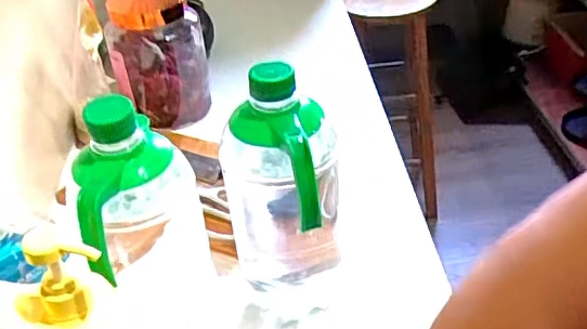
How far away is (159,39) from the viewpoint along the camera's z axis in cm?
102.6

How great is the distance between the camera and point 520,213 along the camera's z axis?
2221 millimetres

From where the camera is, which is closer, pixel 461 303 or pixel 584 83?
pixel 461 303

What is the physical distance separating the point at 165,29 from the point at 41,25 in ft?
0.61

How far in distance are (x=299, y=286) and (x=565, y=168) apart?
203.7 centimetres

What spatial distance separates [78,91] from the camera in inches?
40.78

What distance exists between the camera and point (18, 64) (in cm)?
88.8

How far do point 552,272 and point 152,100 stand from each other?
85.6cm

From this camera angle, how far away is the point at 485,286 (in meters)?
0.32

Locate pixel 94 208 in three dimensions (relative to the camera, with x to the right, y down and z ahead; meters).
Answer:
(-0.157, 0.035, 0.498)

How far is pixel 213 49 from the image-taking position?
1.25 meters

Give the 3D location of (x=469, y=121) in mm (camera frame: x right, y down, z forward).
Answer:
(793, -193, 2832)

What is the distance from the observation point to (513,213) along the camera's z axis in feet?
7.19

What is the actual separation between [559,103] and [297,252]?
2.01 m

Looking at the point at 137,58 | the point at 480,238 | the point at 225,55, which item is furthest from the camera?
the point at 480,238

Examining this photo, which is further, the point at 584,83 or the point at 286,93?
the point at 584,83

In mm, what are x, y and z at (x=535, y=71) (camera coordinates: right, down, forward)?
(988, -378, 2565)

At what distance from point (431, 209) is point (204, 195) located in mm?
1577

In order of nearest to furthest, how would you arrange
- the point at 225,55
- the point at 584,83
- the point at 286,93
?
the point at 286,93 < the point at 225,55 < the point at 584,83

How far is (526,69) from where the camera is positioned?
8.344ft

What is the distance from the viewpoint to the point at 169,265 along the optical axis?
0.66m

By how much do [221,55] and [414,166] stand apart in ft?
4.07

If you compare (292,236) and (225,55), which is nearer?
(292,236)
